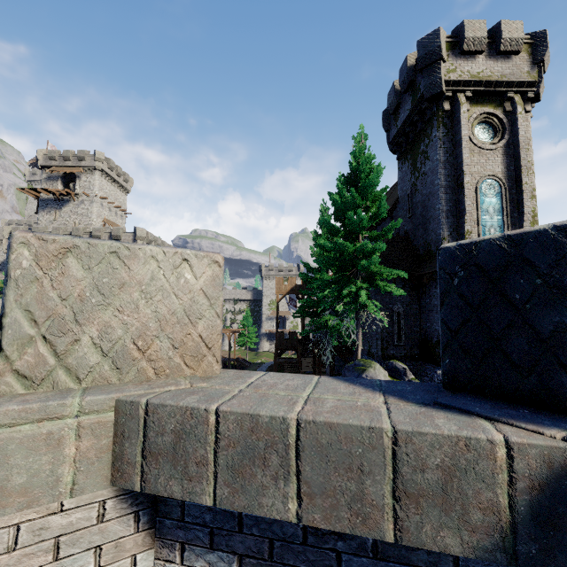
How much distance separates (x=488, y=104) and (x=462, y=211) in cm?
717

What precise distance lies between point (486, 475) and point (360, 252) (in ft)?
45.6

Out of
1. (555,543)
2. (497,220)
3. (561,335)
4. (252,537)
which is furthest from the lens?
(497,220)

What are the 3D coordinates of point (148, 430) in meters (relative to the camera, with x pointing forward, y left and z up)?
(1.62, 0.77, -0.84)

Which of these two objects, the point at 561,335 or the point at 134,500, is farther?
the point at 134,500

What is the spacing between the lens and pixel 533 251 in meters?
1.56

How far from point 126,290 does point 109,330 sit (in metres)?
0.29

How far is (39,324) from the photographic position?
1.75 m

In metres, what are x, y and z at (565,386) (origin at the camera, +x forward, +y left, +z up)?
(1.42, -1.42, -0.52)

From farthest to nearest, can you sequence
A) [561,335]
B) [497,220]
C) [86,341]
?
1. [497,220]
2. [86,341]
3. [561,335]

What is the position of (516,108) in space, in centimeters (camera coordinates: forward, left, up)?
(1684, -1382, 1040)

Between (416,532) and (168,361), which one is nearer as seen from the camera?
(416,532)

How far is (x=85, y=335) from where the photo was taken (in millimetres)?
1866

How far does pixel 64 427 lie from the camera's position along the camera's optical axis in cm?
156

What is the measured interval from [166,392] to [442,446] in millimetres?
1545

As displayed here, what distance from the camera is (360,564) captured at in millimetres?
1494

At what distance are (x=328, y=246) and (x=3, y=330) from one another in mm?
13649

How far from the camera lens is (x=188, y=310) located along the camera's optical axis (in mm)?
2209

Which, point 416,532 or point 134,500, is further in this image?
point 134,500

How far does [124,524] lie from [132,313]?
1273 mm

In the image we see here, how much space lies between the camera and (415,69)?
62.0ft

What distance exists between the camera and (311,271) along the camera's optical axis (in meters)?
20.8

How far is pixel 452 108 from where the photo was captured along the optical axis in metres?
17.5
